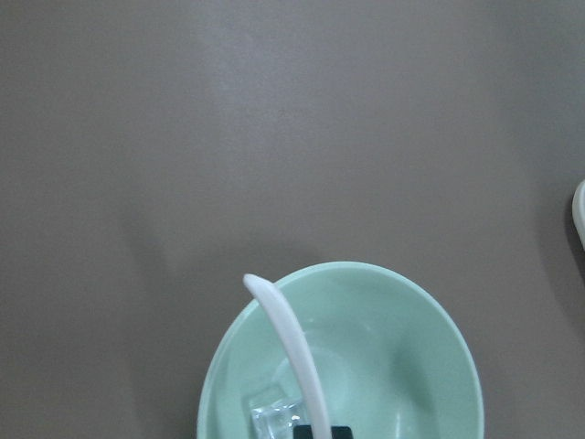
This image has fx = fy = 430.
From the lens, the point at 274,255 is about 25.2 cm away.
The point at 147,68 lies at roughly 25.8 cm from the camera.
The real-world distance between the point at 290,195 and the point at 274,255 is approximately 4.0 cm.
The point at 94,227 sits 22.7 cm from the camera.
The distance separating the point at 94,227 and the point at 147,68 is roughly 10.3 cm.
